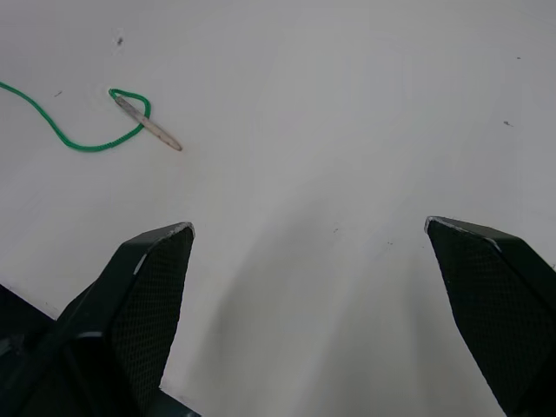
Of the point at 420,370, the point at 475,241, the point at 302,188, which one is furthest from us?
the point at 302,188

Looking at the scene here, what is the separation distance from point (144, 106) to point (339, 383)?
0.18 m

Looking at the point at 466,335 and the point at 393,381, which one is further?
the point at 393,381

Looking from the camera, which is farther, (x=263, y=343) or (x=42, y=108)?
(x=42, y=108)

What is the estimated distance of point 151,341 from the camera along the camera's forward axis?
2.74 inches

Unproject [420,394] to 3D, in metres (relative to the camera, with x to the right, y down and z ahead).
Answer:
(0.043, 0.057, 0.102)

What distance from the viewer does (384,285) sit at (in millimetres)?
132

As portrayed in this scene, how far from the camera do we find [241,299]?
13.3 cm

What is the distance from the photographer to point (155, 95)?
20.4 cm

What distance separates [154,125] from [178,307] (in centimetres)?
13.0

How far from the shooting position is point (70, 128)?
19.2 cm

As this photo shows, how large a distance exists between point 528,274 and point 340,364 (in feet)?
0.24

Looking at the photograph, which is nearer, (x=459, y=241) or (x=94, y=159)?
(x=459, y=241)

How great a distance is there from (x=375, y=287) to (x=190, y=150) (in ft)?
0.37

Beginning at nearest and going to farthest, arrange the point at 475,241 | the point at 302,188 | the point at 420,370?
the point at 475,241
the point at 420,370
the point at 302,188

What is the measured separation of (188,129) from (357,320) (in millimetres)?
131

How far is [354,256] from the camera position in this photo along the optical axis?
141 millimetres

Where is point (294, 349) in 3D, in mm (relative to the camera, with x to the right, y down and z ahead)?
(6, 52, 122)

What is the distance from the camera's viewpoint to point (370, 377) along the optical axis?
0.11 metres

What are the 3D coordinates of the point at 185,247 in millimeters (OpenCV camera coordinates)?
(-26, 12, 95)

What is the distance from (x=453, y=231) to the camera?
87 mm

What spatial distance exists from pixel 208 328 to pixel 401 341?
0.227 feet

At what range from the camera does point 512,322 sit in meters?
0.07
